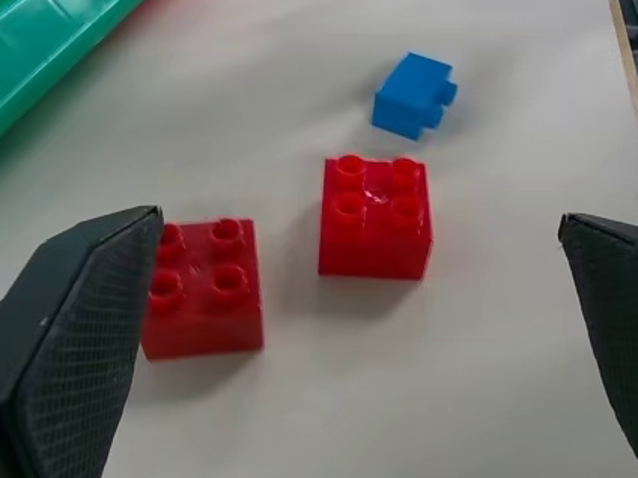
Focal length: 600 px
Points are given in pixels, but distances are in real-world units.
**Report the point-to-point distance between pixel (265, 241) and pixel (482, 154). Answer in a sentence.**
The vector from pixel (265, 241) to pixel (482, 154) has a length of 8.7 centimetres.

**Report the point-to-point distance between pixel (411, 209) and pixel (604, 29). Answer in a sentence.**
The vector from pixel (411, 209) to pixel (604, 29) has a length of 16.5 centimetres.

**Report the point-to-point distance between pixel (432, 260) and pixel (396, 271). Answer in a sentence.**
The vector from pixel (432, 260) to pixel (396, 271) has a length of 1.5 centimetres.

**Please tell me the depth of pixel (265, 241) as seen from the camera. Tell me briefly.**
By my estimate, pixel (265, 241) is 19.1 centimetres from the camera.

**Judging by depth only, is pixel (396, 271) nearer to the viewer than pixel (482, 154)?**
yes

